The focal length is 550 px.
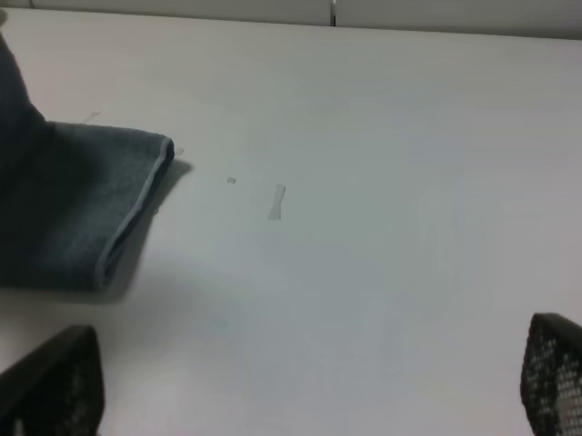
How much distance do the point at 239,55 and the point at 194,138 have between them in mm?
136

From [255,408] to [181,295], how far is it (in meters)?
0.101

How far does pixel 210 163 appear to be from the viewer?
0.497 meters

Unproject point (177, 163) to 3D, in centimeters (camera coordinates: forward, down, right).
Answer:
(49.8, -5.0, -10.3)

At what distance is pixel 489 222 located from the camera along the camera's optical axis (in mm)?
453

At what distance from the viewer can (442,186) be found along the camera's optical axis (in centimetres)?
47.8

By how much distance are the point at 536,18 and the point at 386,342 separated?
1.374ft

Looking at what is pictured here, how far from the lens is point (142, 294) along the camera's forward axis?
411 mm

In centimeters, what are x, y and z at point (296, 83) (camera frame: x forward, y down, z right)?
(57.1, -14.0, 0.3)

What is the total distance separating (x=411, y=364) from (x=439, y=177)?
0.179 metres

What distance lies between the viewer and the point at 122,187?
45.7cm

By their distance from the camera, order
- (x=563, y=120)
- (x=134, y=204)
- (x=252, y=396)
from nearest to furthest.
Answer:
(x=252, y=396)
(x=134, y=204)
(x=563, y=120)

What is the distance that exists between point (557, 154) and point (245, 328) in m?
0.321

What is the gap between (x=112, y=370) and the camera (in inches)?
14.71

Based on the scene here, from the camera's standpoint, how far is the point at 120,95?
56.3 cm

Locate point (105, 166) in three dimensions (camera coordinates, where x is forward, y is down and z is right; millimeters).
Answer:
(464, -43, -156)

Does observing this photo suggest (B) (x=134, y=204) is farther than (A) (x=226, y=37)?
No

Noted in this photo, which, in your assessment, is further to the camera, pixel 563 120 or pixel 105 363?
pixel 563 120

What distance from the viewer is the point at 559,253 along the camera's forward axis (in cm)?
43.3

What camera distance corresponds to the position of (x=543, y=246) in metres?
0.438

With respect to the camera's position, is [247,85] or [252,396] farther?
[247,85]

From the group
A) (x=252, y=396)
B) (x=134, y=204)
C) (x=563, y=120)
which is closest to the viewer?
(x=252, y=396)

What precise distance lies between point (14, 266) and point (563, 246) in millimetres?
414
